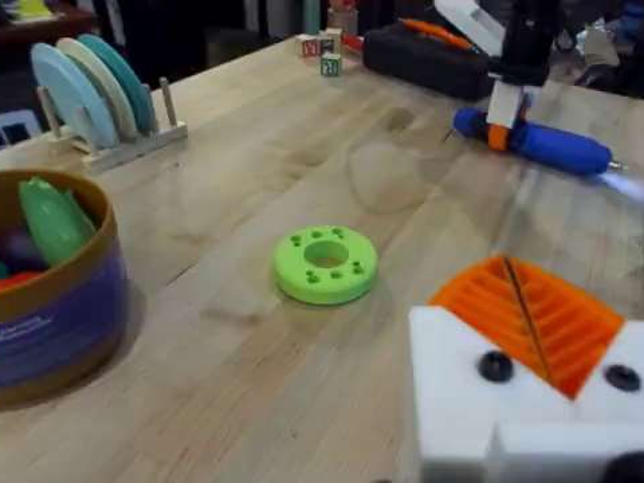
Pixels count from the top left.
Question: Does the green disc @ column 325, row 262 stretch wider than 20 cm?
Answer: No.

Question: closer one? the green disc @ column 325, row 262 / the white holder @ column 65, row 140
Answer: green disc

